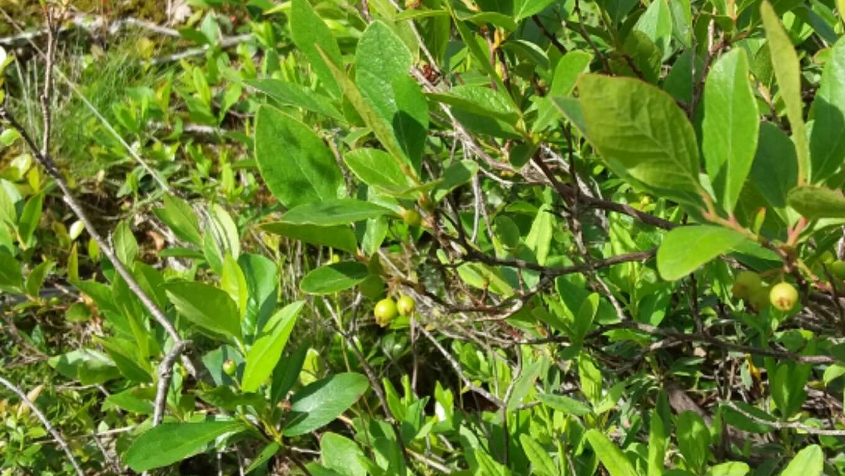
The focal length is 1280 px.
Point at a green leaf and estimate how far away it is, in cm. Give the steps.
Position in the image: (786, 81)
Edge pixels: (767, 1), (807, 176)
Size in pixels = √((807 - 767)² + (176 - 1)²) = 180 px
Actual size ≈ 4.5 cm
Distance from the camera = focal length · actual size / size in pixels = 1280 · 4.5 / 180 = 32.0 cm
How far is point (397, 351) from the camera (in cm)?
60.1
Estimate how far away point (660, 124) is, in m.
0.32
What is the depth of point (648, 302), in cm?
47.1
